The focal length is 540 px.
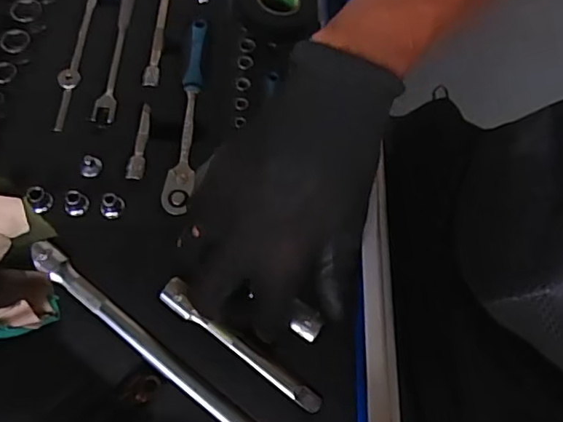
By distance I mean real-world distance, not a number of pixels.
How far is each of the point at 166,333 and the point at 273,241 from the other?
0.105m

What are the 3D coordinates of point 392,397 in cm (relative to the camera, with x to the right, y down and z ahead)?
(6.4, 10.8, 31.6)

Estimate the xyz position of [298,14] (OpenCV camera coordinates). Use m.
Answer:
(0.014, -0.161, 0.441)

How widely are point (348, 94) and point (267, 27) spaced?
174 millimetres

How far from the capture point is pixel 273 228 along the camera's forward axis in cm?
29.4

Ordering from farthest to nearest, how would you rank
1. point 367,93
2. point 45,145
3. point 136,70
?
point 136,70, point 45,145, point 367,93

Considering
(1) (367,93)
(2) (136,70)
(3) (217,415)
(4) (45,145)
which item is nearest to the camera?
(1) (367,93)

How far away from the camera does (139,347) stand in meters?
0.337

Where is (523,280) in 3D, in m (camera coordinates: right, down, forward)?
(0.153, 0.044, 0.349)

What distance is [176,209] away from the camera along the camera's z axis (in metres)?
0.382

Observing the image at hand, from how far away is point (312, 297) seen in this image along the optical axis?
354mm

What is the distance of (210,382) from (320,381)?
0.227 ft

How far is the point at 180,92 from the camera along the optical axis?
42.6cm

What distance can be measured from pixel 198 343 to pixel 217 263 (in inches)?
2.75

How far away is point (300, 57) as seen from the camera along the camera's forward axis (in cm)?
30.9

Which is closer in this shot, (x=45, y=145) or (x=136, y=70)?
(x=45, y=145)

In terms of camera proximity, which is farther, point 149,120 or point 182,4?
point 182,4

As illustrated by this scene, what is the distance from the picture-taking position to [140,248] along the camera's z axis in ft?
1.204

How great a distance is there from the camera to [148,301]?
1.154 feet

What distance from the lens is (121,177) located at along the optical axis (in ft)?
1.272

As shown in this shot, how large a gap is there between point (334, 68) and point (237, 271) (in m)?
0.124

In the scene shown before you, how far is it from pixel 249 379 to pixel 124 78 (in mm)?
253

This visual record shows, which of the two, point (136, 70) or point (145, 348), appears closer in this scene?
point (145, 348)
